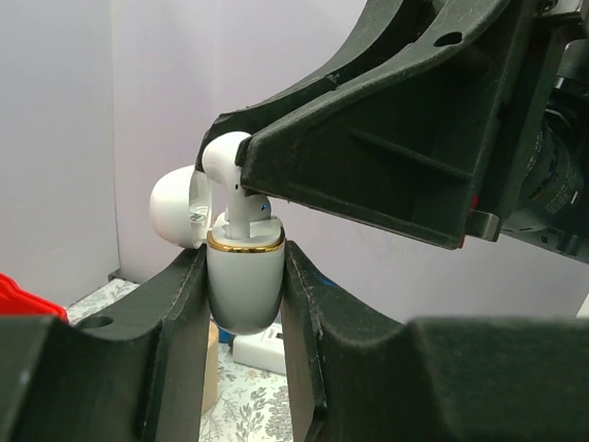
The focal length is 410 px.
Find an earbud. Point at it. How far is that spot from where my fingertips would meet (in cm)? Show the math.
Where the fingertips would meet: at (246, 247), depth ~ 14.9 cm
Earbud: at (245, 240), depth ~ 11.4 cm
Ahead = object depth - fingertip depth = 11.4 - 14.9 = -3.5 cm
Right of the fingertips ~ 0.0 cm
Down from the fingertips ~ -0.6 cm
Total distance = sqrt(ahead**2 + right**2 + down**2) = sqrt((-3.5)**2 + 0.0**2 + (-0.6)**2) = 3.6 cm
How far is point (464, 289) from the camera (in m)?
0.682
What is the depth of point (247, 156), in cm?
10.1
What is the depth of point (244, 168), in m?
0.100
